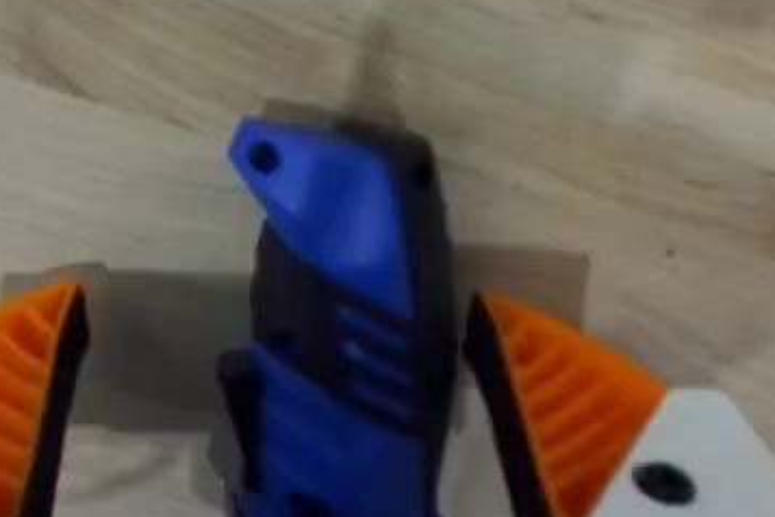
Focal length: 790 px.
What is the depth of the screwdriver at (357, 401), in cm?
19.8
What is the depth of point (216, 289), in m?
0.209
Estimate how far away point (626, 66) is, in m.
0.187
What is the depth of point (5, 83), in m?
0.194
